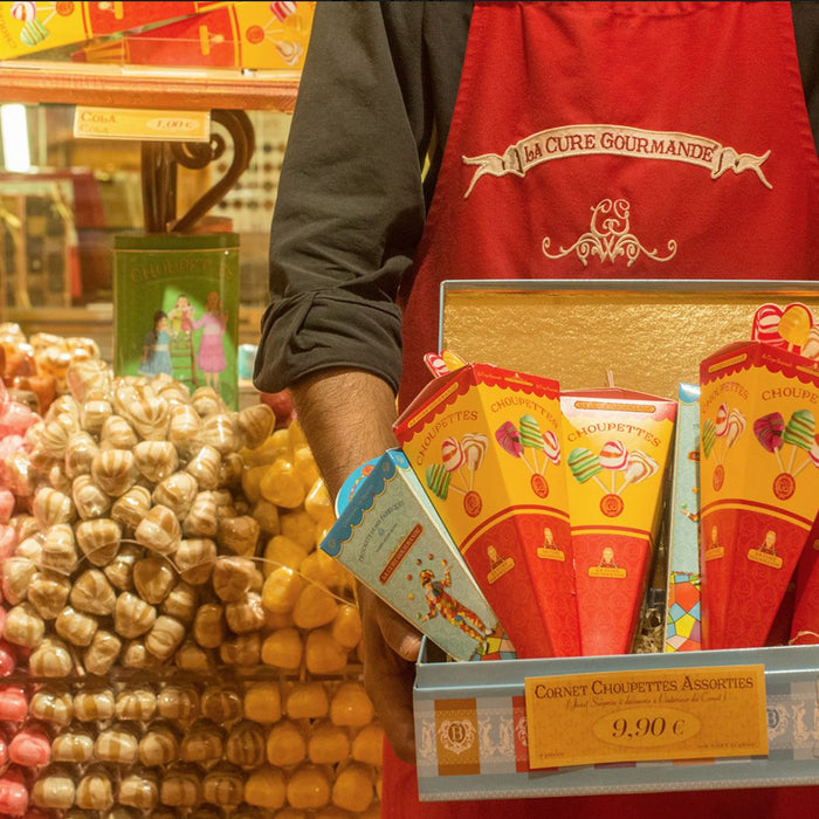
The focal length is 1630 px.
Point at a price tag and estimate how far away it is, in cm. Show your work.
Position in the image: (646, 716)
Endpoints: (527, 721), (763, 709)
Span in pixels = √((763 − 527)² + (721 − 709)²) = 236 px
Real span ≈ 15.0 cm
Distance = focal length × real span ÷ span in pixels = 1630 × 15.0 ÷ 236 = 103.6 cm
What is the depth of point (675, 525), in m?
1.15
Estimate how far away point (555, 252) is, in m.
1.44
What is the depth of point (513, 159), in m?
1.45
